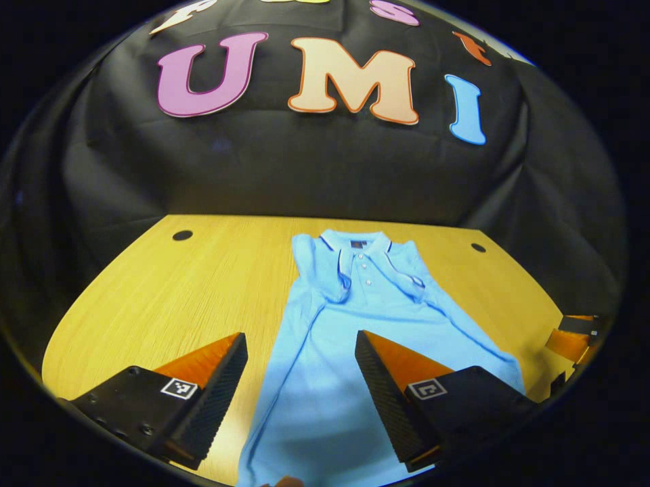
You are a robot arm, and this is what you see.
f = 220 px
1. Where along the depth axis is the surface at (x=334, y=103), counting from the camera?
0.404m
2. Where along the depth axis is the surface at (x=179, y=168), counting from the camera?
0.445m
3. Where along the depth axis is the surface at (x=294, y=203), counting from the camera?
0.558m
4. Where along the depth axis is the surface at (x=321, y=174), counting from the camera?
0.516m
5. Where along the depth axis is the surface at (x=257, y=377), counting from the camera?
0.184m
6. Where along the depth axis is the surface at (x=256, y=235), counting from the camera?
0.466m
